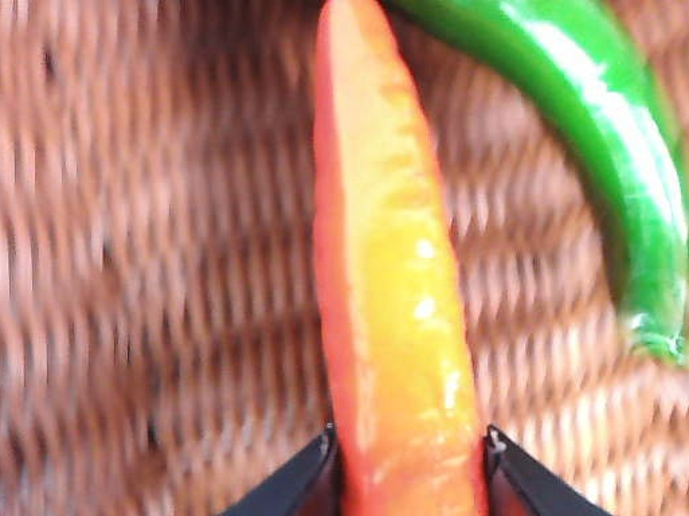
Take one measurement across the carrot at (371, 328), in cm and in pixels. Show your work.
Physical size ≈ 2.9 cm
Edges: (322, 336), (462, 315)
Apparent size = √((462 − 322)² + (336 − 315)²) = 142 px
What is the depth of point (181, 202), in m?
0.153
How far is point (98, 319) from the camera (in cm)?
15.0
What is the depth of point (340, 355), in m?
0.120
